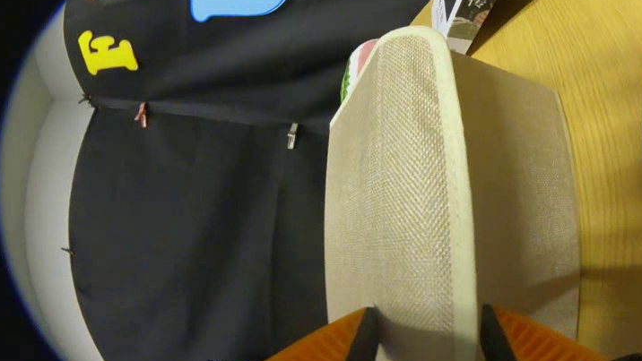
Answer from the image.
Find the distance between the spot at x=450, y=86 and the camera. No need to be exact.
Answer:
Approx. 13 cm.
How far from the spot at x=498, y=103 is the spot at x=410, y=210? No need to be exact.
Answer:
Approx. 12 cm.
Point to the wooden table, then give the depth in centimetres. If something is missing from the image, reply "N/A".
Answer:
x=609, y=55, 14 cm
